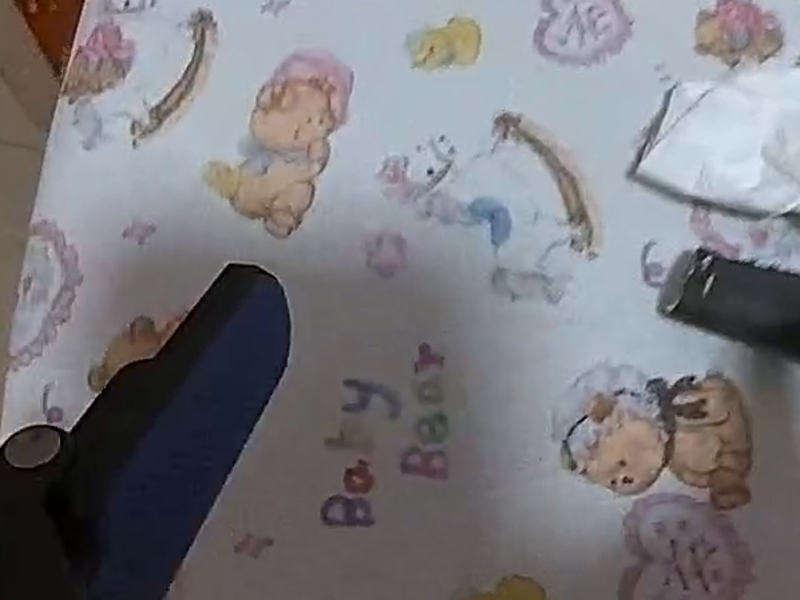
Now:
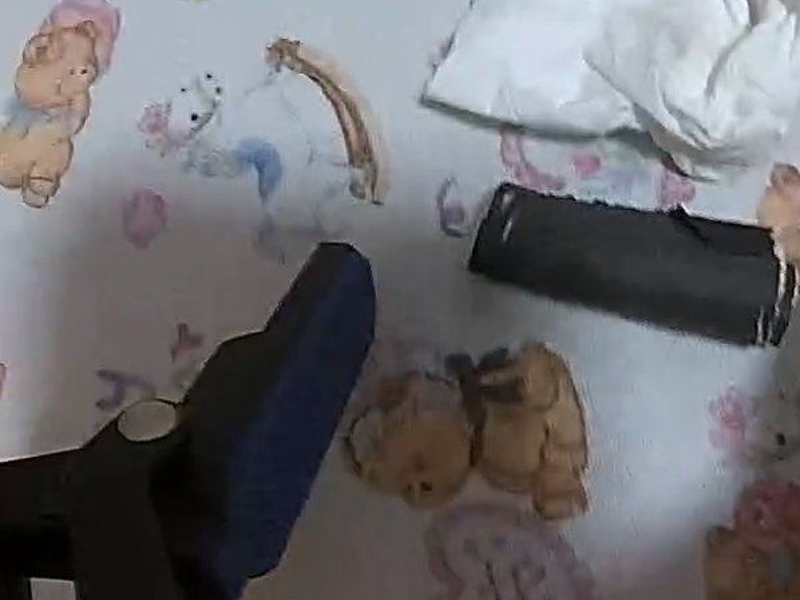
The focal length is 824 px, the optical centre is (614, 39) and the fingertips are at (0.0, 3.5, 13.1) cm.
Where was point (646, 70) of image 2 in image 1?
out of view
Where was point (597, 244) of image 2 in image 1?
[769, 300]
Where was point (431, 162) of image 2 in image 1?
[636, 226]
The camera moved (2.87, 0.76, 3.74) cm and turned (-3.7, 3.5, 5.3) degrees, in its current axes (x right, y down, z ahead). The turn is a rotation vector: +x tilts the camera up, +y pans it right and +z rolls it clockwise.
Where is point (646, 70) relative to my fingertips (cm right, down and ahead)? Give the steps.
In image 1: out of view, so can't triangulate
Depth ≈ 13.7 cm
Right of the camera = (x − centre x) × depth / focal length = (646 − 614) × 13.7 / 824 = 0.5 cm
Down from the camera = (y − centre y) × depth / focal length = (70 − 39) × 13.7 / 824 = 0.5 cm
Offset = (right, down, depth) − fingertips = (0.5, 0.5, 13.7) − (0.0, 3.5, 13.1) = (0.5, -3.0, 0.6) cm
If I closed now, would that point be between the fingertips? no
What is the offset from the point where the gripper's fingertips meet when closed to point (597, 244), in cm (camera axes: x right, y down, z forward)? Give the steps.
In image 1: (769, 300)
Lens distortion: too large to triangulate
Depth ≈ 12.3 cm
Right of the camera = (x − centre x) × depth / focal length = (597 − 614) × 12.3 / 824 = -0.3 cm
Down from the camera = (y − centre y) × depth / focal length = (244 − 39) × 12.3 / 824 = 3.1 cm
Offset = (right, down, depth) − fingertips = (-0.3, 3.1, 12.3) − (0.0, 3.5, 13.1) = (-0.3, -0.4, -0.8) cm
If I closed now, would that point be between the fingertips? yes
